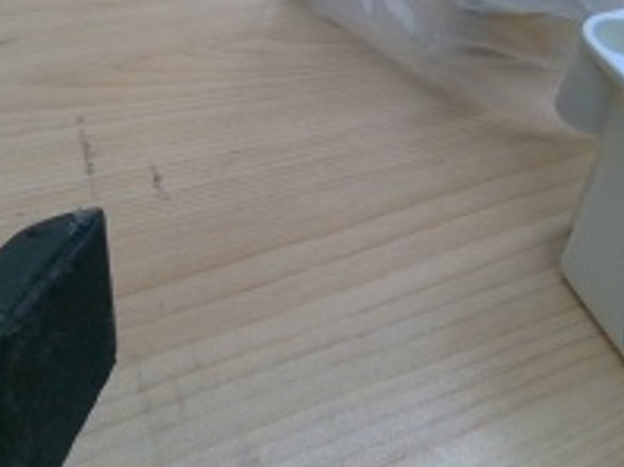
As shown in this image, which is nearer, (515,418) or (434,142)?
(515,418)

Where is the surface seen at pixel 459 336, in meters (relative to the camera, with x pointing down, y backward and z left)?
(0.030, -0.203, -0.044)

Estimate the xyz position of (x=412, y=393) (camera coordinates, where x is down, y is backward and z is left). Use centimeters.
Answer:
(4.4, -19.2, -2.8)

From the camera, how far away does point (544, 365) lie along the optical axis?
0.654 ft

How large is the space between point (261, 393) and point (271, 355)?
0.011 metres

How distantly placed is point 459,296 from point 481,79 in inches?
3.21

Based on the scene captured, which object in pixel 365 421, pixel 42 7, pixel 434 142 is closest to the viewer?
pixel 365 421

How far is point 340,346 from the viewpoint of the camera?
199mm

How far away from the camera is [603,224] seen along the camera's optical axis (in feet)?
0.620

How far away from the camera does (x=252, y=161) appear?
9.46 inches

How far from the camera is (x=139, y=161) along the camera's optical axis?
0.236 meters

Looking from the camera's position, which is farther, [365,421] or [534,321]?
[534,321]

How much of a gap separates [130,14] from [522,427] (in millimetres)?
223

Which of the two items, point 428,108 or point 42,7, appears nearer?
point 428,108

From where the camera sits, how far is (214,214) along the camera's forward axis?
0.224 meters

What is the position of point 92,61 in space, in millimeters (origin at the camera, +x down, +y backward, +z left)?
(-69, -266, 87)

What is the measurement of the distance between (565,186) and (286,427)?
13.3 centimetres

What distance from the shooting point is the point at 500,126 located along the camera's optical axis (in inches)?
10.21

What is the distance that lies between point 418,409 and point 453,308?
3.5 centimetres

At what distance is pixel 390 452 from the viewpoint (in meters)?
0.181

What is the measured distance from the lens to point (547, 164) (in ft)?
0.819

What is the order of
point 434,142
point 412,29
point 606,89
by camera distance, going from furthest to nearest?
point 434,142, point 412,29, point 606,89

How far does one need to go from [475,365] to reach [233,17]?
17.9 centimetres
